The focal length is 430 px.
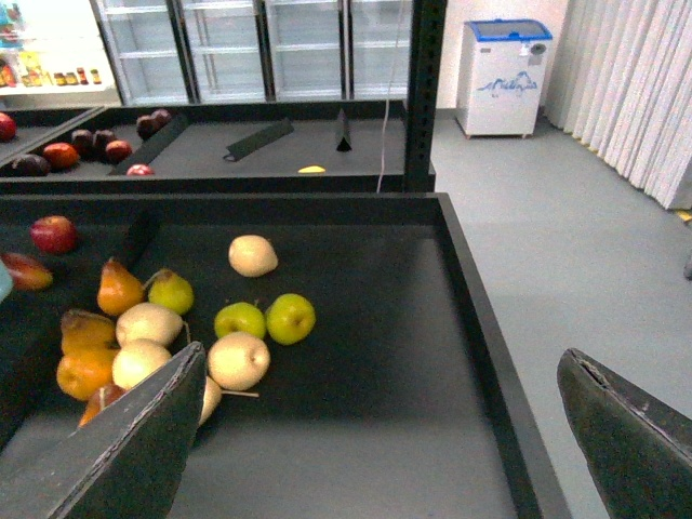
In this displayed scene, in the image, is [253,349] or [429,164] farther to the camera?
[429,164]

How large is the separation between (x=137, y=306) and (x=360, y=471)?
415 mm

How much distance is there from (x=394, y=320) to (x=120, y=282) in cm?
46.0

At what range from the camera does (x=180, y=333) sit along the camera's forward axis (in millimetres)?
693

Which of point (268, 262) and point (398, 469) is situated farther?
point (268, 262)

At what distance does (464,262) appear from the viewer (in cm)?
75.4

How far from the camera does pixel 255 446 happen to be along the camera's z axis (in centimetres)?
52.4

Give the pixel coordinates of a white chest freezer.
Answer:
(503, 76)

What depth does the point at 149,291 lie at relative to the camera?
75.1 cm

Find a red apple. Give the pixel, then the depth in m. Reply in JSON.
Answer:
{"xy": [54, 231], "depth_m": 0.871}

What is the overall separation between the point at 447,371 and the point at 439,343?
0.183 feet

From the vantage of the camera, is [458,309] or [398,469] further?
[458,309]

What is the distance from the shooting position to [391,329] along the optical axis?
697mm

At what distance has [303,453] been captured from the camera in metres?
0.52

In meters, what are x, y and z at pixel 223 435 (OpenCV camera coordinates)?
(-0.154, 0.214, 0.536)

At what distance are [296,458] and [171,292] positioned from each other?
36.0cm

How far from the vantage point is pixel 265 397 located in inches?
23.01

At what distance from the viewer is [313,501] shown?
0.47 meters

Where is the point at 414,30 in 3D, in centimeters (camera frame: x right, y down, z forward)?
(12.7, -43.6, 79.6)
